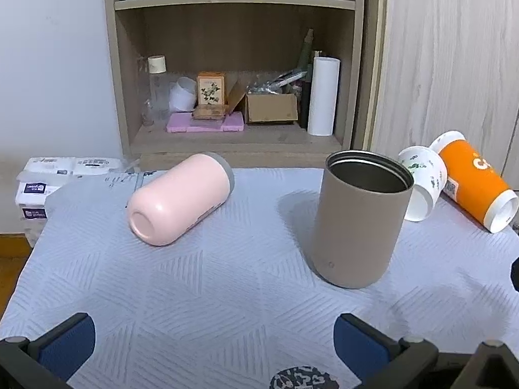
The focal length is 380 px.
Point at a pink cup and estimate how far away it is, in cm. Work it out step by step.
Position in the image: (178, 198)
Endpoints: (160, 172), (199, 222)
Span in pixels = √((199 − 160)² + (222 − 172)²) = 63 px
True span ≈ 6.3 cm
Depth = focal length × true span ÷ span in pixels = 380 × 6.3 ÷ 63 = 38.0 cm
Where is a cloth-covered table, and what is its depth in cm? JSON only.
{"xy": [206, 301], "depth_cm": 30.8}
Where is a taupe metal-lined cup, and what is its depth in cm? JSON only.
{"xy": [359, 218], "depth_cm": 27.1}
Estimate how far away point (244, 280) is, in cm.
32.9
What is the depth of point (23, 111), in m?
1.088
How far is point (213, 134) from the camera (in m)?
0.820
